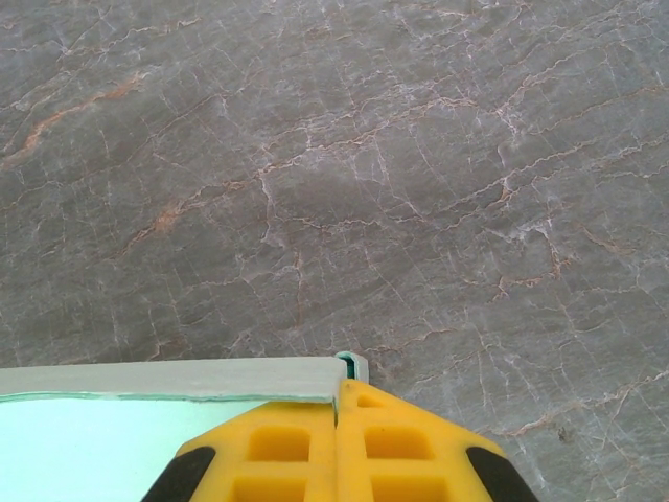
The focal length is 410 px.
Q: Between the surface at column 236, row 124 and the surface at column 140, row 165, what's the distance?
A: Close to 6.5 cm.
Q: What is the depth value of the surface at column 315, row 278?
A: Close to 22.4 cm.
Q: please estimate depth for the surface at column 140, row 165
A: The camera is 25.2 cm from the surface at column 140, row 165.
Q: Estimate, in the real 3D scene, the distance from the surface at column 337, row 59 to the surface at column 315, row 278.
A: It's about 14.2 cm.
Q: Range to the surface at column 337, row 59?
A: Maybe 26.0 cm.
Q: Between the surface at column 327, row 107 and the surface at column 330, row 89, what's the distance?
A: Somewhere around 1.3 cm.
